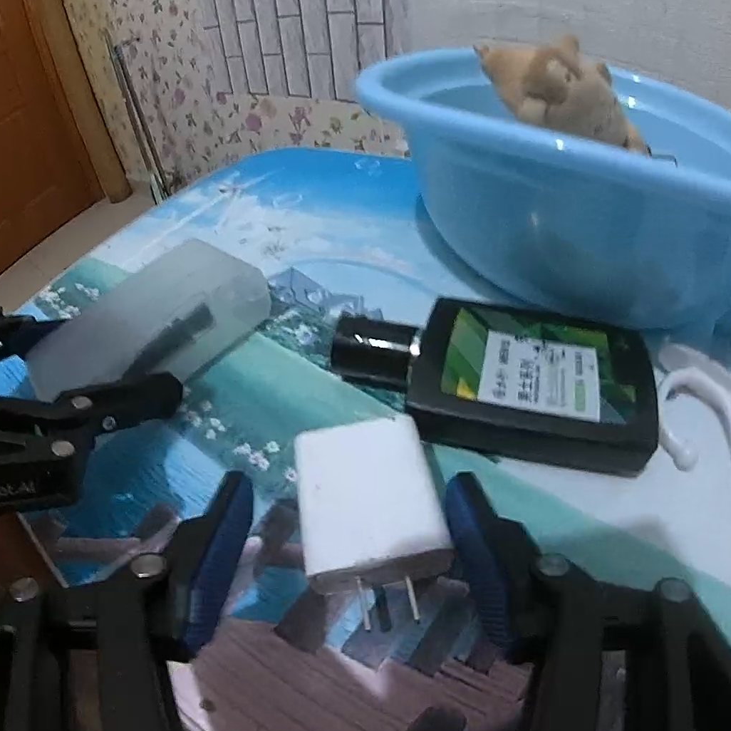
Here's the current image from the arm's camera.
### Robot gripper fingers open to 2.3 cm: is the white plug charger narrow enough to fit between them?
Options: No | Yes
No

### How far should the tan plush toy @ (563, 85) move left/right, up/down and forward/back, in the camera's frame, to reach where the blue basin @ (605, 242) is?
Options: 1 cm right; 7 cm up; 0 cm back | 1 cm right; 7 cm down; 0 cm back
1 cm right; 7 cm down; 0 cm back

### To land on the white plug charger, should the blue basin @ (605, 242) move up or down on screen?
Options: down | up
down

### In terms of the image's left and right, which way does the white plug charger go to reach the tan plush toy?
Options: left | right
right

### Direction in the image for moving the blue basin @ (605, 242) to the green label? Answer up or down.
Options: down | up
down

